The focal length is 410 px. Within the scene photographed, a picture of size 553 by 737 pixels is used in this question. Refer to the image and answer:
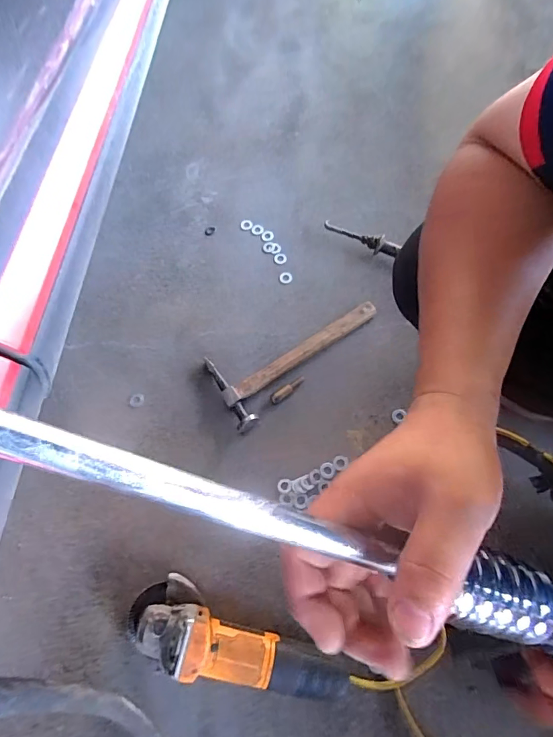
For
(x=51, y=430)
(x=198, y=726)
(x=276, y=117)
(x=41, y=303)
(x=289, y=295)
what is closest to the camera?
(x=51, y=430)

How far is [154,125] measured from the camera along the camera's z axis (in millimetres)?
866

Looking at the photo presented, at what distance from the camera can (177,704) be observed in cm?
54.6

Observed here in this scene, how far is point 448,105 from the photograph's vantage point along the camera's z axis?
2.983ft

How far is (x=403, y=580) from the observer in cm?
18.2

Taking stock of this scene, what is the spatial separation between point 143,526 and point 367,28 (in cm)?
122.4

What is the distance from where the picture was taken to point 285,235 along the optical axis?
78.9 cm

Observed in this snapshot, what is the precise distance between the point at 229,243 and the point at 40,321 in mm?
546

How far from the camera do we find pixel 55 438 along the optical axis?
147mm

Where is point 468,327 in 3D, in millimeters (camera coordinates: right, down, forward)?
(131, -28, 277)

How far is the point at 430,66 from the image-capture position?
0.948 meters

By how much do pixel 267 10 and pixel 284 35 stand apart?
0.321 feet

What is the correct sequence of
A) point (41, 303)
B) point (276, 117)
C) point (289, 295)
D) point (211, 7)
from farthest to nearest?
point (211, 7) → point (276, 117) → point (289, 295) → point (41, 303)

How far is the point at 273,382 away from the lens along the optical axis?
2.222ft

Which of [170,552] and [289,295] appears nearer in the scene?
[170,552]

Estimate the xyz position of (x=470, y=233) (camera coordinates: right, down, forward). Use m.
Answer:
(0.138, -0.096, 0.289)

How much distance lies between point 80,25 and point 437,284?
339 millimetres

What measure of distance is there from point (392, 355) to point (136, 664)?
0.594 metres

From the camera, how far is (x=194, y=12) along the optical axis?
3.313 ft

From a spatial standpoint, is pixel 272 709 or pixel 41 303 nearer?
pixel 41 303

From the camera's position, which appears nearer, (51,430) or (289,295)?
(51,430)

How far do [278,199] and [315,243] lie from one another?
0.129 m

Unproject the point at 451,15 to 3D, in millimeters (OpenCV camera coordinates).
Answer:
(432, -869, 999)
